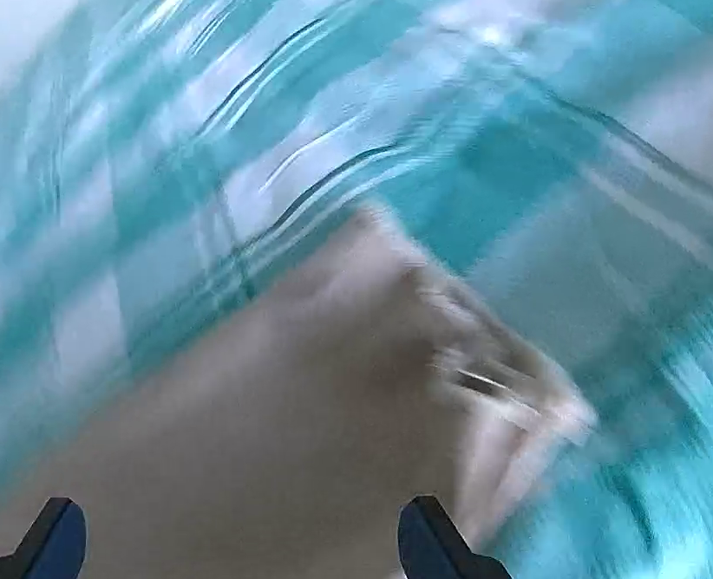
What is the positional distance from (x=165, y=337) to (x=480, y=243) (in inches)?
6.57

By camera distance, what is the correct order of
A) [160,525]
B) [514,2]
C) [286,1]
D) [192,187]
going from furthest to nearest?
1. [286,1]
2. [192,187]
3. [514,2]
4. [160,525]

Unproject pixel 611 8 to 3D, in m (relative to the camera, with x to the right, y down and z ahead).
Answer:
(0.134, -0.141, 0.218)

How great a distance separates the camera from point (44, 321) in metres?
0.367

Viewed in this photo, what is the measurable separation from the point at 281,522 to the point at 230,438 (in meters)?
0.046

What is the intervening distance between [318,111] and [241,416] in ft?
0.611

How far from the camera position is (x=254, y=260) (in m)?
0.261

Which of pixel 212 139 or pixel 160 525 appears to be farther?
pixel 212 139

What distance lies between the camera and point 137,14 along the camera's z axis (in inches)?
28.38

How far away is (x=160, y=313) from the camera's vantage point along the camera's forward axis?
0.282 meters

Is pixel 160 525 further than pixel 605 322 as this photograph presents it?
Yes

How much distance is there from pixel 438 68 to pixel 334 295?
0.143m

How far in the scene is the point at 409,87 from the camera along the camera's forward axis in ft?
0.883

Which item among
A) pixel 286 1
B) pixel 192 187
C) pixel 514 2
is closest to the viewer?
pixel 514 2

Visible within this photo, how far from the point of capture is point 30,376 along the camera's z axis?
0.336 m

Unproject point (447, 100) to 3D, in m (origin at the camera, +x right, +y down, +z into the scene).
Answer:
(0.048, -0.093, 0.251)

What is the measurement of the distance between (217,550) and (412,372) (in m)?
0.094

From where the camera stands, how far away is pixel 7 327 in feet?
1.338

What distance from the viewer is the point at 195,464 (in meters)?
0.201

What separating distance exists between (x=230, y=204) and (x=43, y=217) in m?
0.306

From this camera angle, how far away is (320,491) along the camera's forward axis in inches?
6.54

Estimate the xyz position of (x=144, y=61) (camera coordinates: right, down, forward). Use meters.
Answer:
(-0.232, -0.278, 0.553)

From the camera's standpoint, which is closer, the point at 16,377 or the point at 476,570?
the point at 476,570
